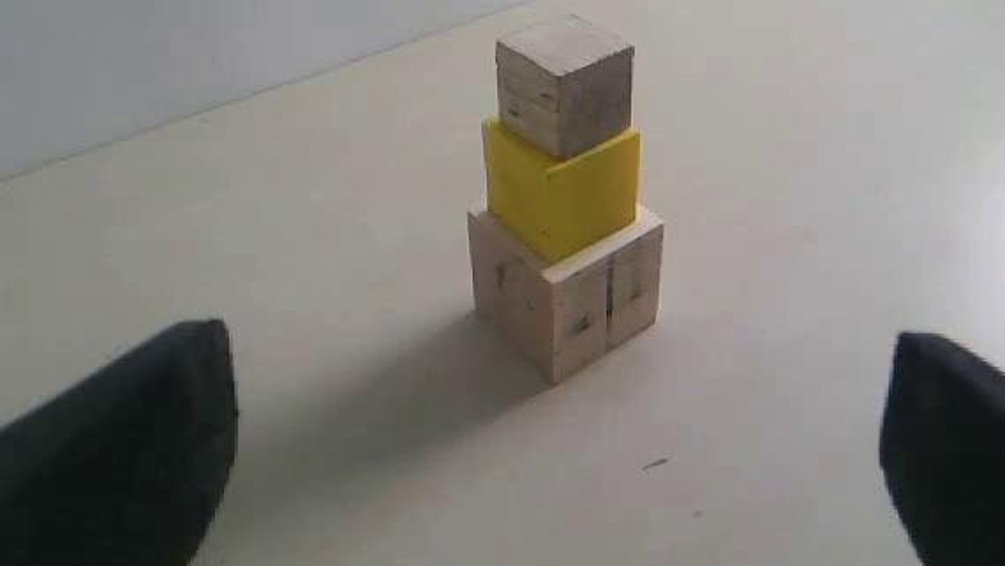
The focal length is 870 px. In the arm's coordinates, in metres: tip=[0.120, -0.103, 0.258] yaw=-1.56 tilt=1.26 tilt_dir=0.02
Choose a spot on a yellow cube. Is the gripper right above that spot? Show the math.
Yellow cube: pixel (561, 205)
Going straight down, the gripper lands: below the image
Error right in the image ≈ -0.003 m
Error up in the image ≈ 0.252 m
Image right, in the arm's axes = (cos(yaw), sin(yaw)) = (cos(-1.56), sin(-1.56)) = (0.011, -1.000)
Image up, in the arm's axes = (-sin(yaw), cos(yaw)) = (1.000, 0.011)
Move = error right × image right + error up × image up = -0.003 × (0.011, -1.000) + 0.252 × (1.000, 0.011) = (0.252, 0.006) m
New position = tip + move = (0.120, -0.103) + (0.252, 0.006) = (0.372, -0.097) m
Length of the move = √(0.252² + 0.006²) = 0.252 m
Lined up (within 0.02 m)? 0.252 ≥ 0.02, so no
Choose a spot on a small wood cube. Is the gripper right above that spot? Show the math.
Small wood cube: pixel (561, 66)
Going straight down, the gripper lands: below the image
Error right in the image ≈ -0.003 m
Error up in the image ≈ 0.272 m
Image right, in the arm's axes = (cos(yaw), sin(yaw)) = (cos(-1.56), sin(-1.56)) = (0.011, -1.000)
Image up, in the arm's axes = (-sin(yaw), cos(yaw)) = (1.000, 0.011)
Move = error right × image right + error up × image up = -0.003 × (0.011, -1.000) + 0.272 × (1.000, 0.011) = (0.272, 0.006) m
New position = tip + move = (0.120, -0.103) + (0.272, 0.006) = (0.392, -0.097) m
Length of the move = √(0.272² + 0.006²) = 0.272 m
Lined up (within 0.02 m)? 0.272 ≥ 0.02, so no
